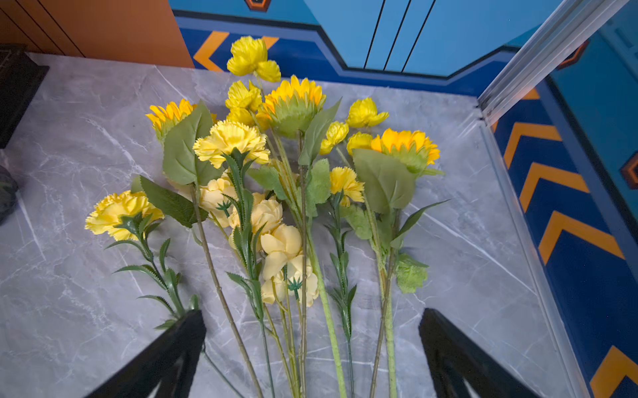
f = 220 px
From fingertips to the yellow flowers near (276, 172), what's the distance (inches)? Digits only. 8.2
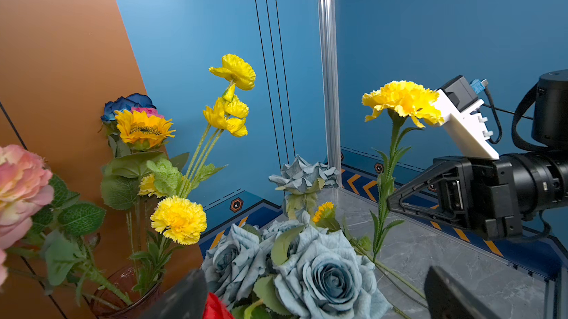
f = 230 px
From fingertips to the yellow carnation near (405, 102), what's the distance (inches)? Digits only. 7.4
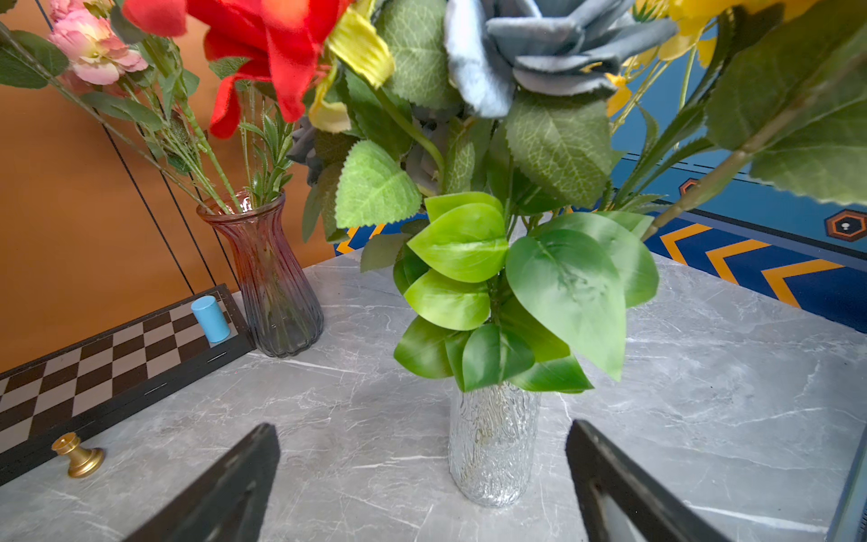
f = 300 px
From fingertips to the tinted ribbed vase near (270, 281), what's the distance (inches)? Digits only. 14.6
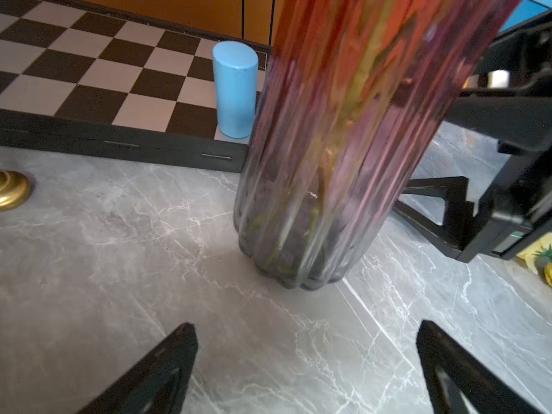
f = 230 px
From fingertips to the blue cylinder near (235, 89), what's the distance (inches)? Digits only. 5.8
